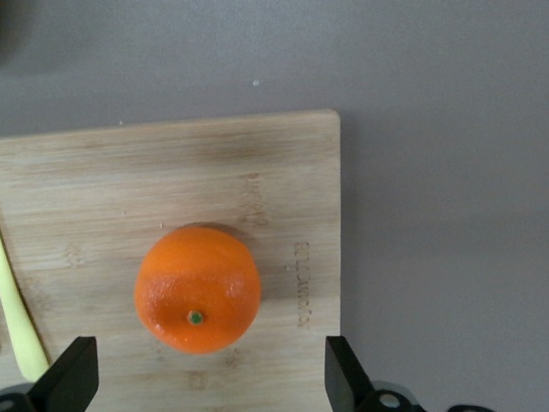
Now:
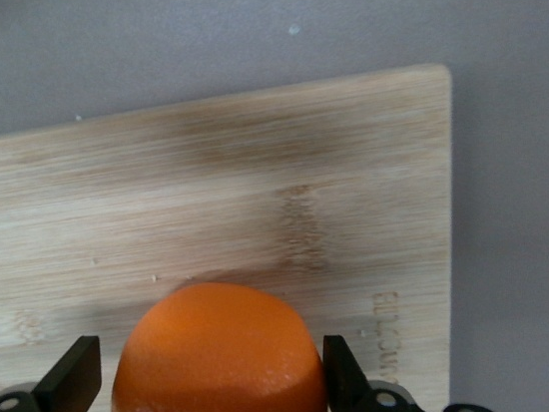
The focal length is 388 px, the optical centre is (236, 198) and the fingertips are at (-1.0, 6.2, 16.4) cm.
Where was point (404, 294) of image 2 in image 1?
[313, 244]
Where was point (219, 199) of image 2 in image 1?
[205, 178]
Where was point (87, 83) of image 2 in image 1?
[129, 102]
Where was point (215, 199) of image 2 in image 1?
[203, 178]
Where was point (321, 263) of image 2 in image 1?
[264, 221]
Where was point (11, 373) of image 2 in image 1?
[57, 287]
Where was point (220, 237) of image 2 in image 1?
[204, 202]
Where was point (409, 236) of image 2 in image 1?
[316, 208]
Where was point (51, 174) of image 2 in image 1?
[104, 156]
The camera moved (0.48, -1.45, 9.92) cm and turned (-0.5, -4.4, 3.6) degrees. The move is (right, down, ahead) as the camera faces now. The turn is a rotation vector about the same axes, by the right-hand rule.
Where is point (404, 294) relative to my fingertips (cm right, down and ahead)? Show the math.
Match in image 1: (313, 244)
Lens distortion: small
With the camera's turn undone = (313, 244) rotated by (0.5, 4.4, -3.6) degrees = (347, 235)
Parallax in y = 235 − 294 = -59 px
Pixels from centre = 235 − 198 = 37 px
Depth = (focal length × move down − pixels from centre × move ahead) ÷ parallax = (388 × (-1.45) − 37 × 9.92) ÷ (-59) = (-562.6 − 367.04) ÷ (-59) = -929.64 ÷ (-59) = 15.8 cm
Right of the camera = (x − centre x) × depth ÷ focal length = (404 − 236) × 15.8 ÷ 388 = 6.8 cm
Down from the camera = (y − centre y) × depth ÷ focal length = (294 − 198) × 15.8 ÷ 388 = 3.9 cm
From the fingertips = (right, down, depth) − fingertips = (6.8, 3.9, 15.8) − (-1.0, 6.2, 16.4) = (7.8, -2.3, -0.6) cm
If I closed now, would that point be between the fingertips? no
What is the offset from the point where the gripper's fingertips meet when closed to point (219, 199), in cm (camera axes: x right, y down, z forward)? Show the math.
Match in image 1: (205, 178)
Lens distortion: small
With the camera's turn undone = (205, 178) rotated by (0.5, 4.4, -3.6) degrees = (234, 176)
Parallax in y = 176 − 199 = -23 px
Pixels from centre = 176 − 198 = -22 px
Depth = (focal length × move down − pixels from centre × move ahead) ÷ parallax = (388 × (-1.45) − (-22) × 9.92) ÷ (-23) = (-562.6 − (-218.24)) ÷ (-23) = -344.36 ÷ (-23) = 15.0 cm
Right of the camera = (x − centre x) × depth ÷ focal length = (219 − 236) × 15.0 ÷ 388 = -0.7 cm
Down from the camera = (y − centre y) × depth ÷ focal length = (199 − 198) × 15.0 ÷ 388 = 0.0 cm
From the fingertips = (right, down, depth) − fingertips = (-0.7, 0.0, 15.0) − (-1.0, 6.2, 16.4) = (0.3, -6.2, -1.4) cm
If I closed now, would that point be between the fingertips? no
